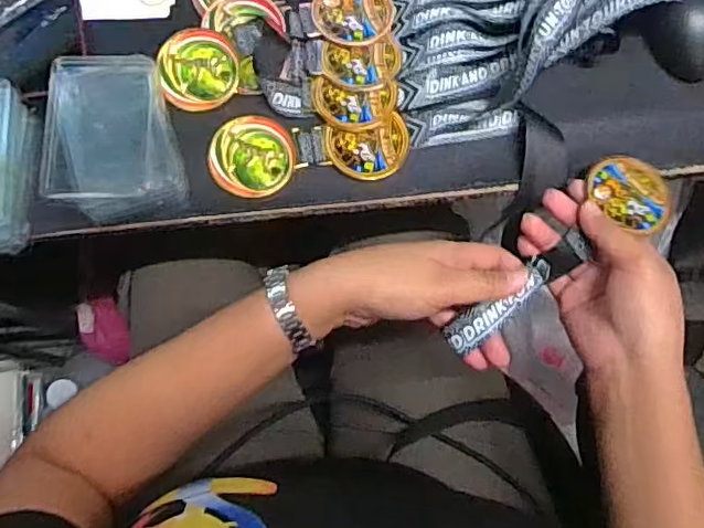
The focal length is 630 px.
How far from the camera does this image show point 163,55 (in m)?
0.479

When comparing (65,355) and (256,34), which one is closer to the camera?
(256,34)

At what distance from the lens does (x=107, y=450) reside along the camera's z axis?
0.388m

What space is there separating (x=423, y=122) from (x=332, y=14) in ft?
0.372

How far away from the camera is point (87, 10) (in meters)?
0.495

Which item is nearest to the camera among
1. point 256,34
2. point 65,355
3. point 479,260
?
point 479,260

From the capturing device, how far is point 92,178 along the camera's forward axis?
44.7 centimetres

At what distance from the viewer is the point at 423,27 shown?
0.488 m

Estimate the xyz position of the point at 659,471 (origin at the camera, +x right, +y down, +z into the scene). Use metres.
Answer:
(0.190, 0.128, 0.392)

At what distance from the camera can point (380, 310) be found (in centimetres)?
38.4

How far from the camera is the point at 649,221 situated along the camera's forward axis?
1.459ft

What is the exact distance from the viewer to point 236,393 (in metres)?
0.412

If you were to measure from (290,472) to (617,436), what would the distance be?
345 millimetres

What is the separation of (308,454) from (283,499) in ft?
0.167

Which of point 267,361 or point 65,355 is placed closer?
point 267,361

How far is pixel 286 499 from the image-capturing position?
0.633 meters

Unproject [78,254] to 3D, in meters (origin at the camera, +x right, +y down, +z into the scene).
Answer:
(-0.403, -0.014, 0.936)

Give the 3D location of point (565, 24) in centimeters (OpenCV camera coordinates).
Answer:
(15.0, -16.8, 44.6)

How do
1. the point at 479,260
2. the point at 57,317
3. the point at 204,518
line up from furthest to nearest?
the point at 57,317
the point at 479,260
the point at 204,518

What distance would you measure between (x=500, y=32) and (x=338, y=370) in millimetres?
353

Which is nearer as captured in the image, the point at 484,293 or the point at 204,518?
the point at 204,518

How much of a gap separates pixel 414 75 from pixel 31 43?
306mm

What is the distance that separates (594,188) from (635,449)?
0.177 metres
